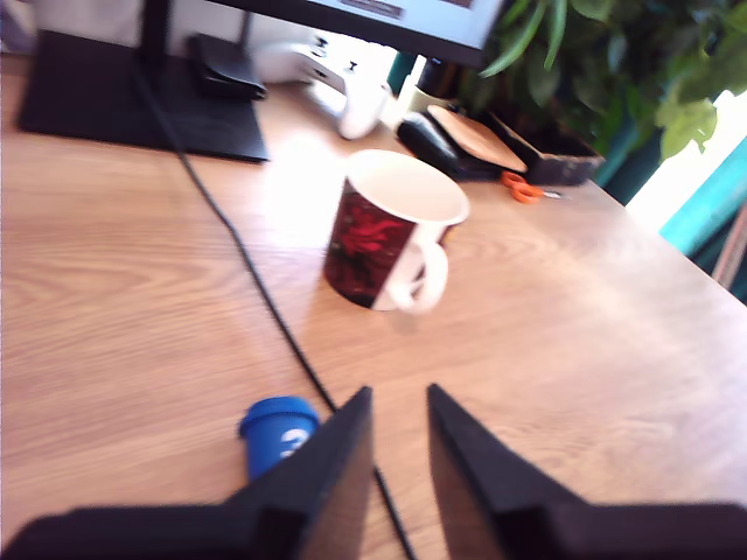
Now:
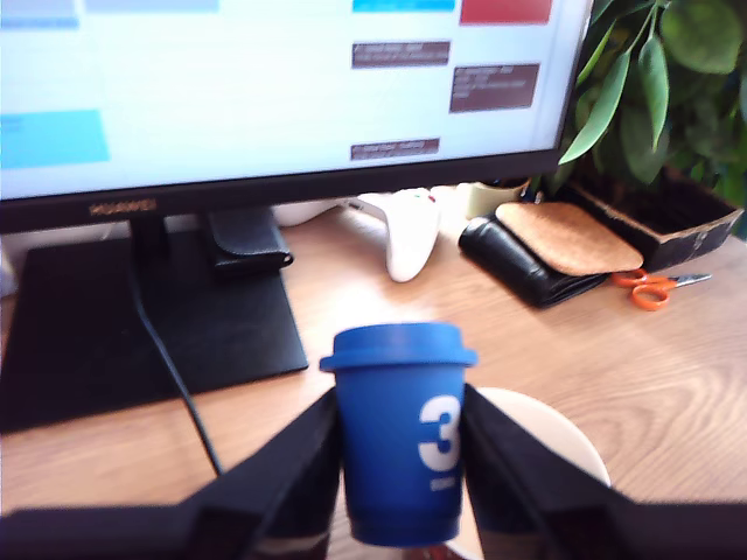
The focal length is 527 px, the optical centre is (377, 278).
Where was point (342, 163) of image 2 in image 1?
[330, 3]
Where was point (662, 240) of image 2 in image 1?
[542, 157]
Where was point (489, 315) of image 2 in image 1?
hidden
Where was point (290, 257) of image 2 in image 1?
[262, 93]
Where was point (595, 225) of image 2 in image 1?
[499, 141]
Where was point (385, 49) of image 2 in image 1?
out of view
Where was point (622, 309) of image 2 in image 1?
[504, 197]
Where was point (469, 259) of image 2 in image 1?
[401, 142]
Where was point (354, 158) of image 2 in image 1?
[340, 1]
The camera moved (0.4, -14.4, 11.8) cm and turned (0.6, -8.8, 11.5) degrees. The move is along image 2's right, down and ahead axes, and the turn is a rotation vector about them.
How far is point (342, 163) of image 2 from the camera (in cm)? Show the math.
In image 1: (330, 3)
Lens distortion: small
Without the rotation = (330, 3) rotated by (-0.6, 8.8, -11.5) degrees = (358, 19)
Shift in y = 19 - 163 = -144 px
Pixels from centre = 19 - 278 = -259 px
Depth = (focal length · move down - pixels from centre · move ahead) / shift = (527 · (-14.4) - (-259) · 11.8) / (-144) = (-7588.8 - (-3056.2)) / (-144) = -4532.6 / (-144) = 31.5 cm
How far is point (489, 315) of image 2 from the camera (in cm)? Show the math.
In image 1: hidden, so can't triangulate
Depth by eye ≈ 41.6 cm
